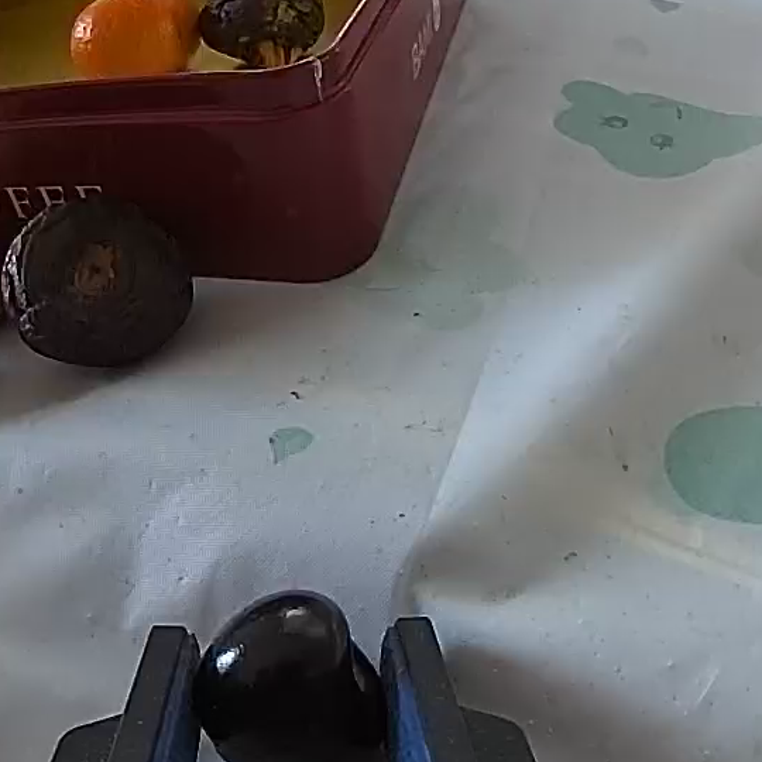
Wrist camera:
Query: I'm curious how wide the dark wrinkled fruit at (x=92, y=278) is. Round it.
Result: 0.04 metres
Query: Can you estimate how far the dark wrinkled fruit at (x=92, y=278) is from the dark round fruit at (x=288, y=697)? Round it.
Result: 0.10 metres
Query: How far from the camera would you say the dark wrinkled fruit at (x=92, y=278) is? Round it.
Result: 0.17 metres
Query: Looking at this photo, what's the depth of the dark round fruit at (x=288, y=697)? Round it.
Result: 0.11 metres
